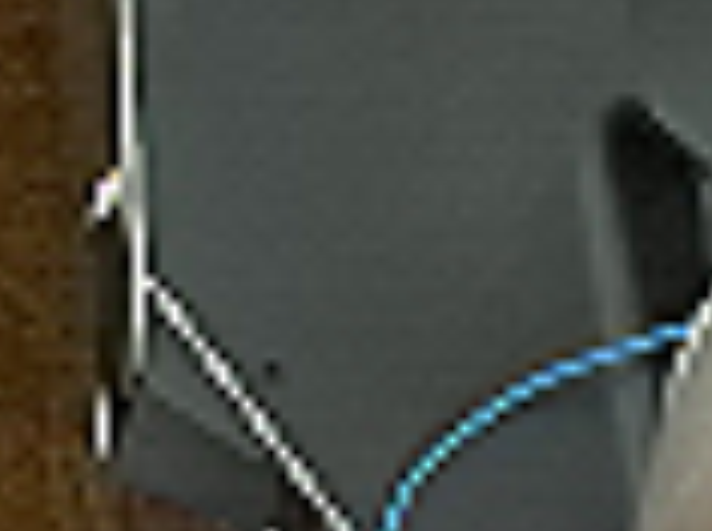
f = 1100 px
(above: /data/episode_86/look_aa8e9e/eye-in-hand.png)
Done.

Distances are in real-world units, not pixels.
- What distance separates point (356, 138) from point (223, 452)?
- 133mm
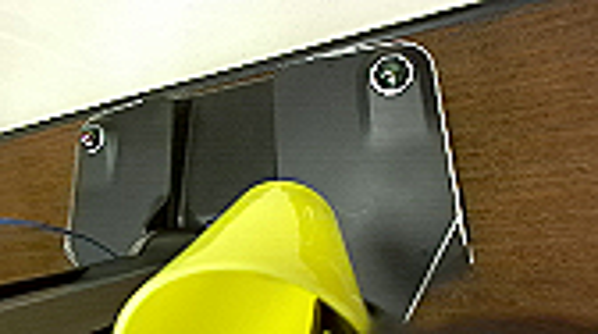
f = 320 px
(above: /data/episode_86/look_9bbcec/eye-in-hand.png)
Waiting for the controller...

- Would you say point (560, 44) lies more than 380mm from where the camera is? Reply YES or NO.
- YES
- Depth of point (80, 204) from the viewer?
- 596mm
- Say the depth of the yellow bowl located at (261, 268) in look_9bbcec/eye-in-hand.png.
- 85mm
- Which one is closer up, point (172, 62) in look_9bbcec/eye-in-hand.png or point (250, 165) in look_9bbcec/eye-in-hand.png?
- point (250, 165) in look_9bbcec/eye-in-hand.png
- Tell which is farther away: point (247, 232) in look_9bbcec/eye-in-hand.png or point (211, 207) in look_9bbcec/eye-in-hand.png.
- point (211, 207) in look_9bbcec/eye-in-hand.png
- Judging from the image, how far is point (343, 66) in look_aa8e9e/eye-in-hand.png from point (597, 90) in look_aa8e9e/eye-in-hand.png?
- 113mm
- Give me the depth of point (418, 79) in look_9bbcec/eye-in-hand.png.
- 423mm
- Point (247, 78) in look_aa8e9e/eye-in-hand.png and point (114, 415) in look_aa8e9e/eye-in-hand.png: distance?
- 142mm
